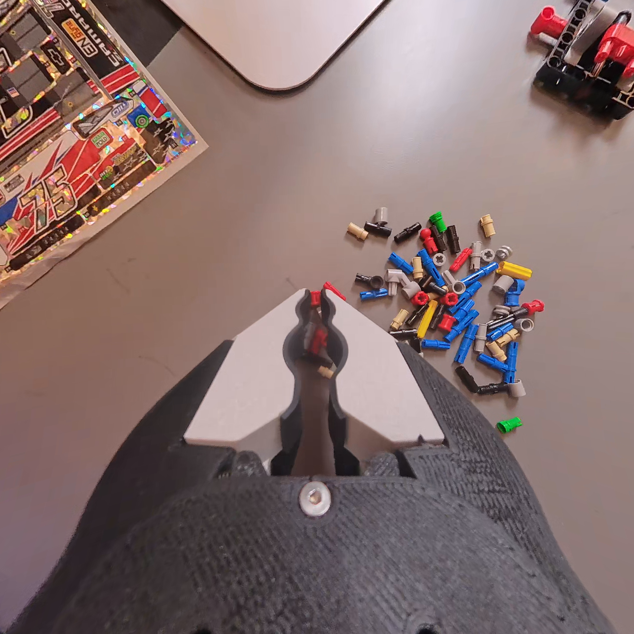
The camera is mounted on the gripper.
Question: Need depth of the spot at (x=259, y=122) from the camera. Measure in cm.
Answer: 16.1

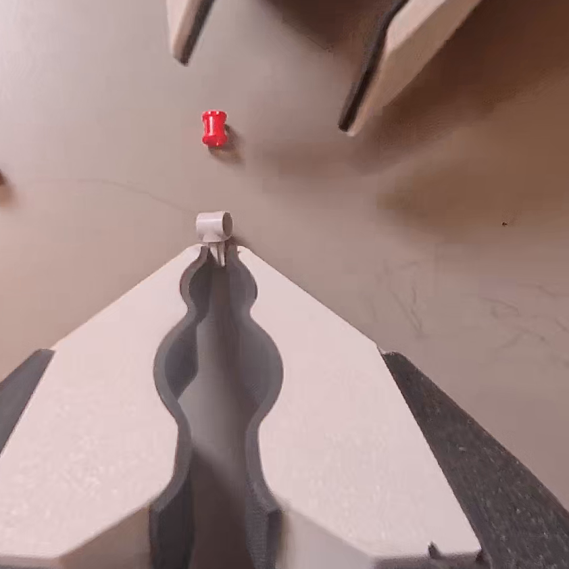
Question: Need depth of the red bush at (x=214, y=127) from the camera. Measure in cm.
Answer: 15.3

